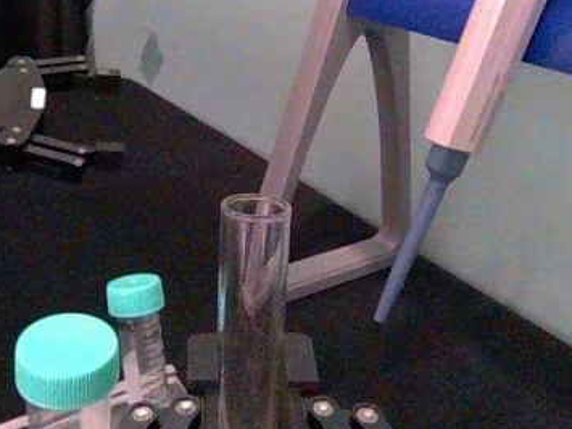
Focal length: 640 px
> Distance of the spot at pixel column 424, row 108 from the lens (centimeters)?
roughly 50.6 centimeters
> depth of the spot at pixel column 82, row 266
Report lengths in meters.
roughly 0.471 meters
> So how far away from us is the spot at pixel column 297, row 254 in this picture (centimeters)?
roughly 52.8 centimeters
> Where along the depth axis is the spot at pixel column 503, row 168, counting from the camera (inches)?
roughly 18.4 inches
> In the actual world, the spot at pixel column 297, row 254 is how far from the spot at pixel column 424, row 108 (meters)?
roughly 0.154 meters
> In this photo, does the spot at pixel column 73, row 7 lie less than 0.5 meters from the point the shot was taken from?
no
